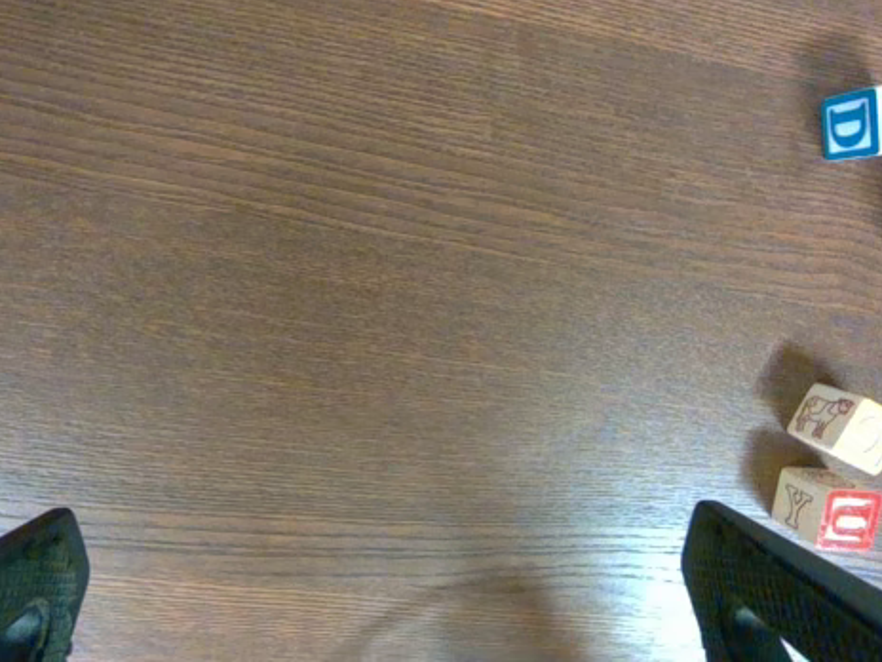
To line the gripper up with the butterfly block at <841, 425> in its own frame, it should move 21.8cm right and 10.2cm down.
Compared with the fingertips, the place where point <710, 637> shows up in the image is lower.
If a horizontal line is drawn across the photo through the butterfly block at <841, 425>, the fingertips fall below it.
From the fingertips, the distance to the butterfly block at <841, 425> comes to 29.6cm.
